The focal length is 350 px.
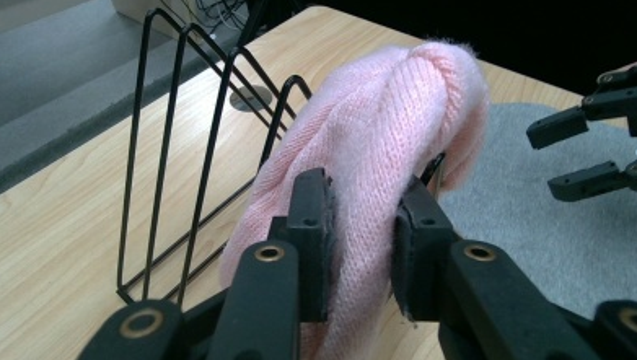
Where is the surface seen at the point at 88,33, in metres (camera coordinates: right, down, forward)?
(-1.039, -0.664, 1.571)

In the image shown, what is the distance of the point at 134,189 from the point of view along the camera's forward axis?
317 mm

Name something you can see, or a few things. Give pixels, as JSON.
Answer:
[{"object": "pink knit hat", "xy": [372, 145]}]

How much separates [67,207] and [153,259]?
0.335ft

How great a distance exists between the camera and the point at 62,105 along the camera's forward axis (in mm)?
1259

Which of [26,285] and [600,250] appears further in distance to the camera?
[600,250]

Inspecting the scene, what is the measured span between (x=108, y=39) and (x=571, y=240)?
1826 millimetres

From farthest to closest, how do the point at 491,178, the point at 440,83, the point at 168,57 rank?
the point at 168,57, the point at 491,178, the point at 440,83

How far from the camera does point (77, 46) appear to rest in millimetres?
1498

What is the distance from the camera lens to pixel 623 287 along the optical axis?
27.0 cm

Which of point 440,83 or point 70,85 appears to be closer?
point 440,83

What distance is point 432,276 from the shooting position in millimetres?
78

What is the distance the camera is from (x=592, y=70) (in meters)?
1.06

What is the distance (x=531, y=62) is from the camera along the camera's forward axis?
1150mm

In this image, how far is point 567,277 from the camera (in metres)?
0.27

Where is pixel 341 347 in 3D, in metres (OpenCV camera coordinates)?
(0.006, 0.041, 0.086)

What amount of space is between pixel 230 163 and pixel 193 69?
1254mm

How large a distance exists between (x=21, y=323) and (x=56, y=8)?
1.19 m
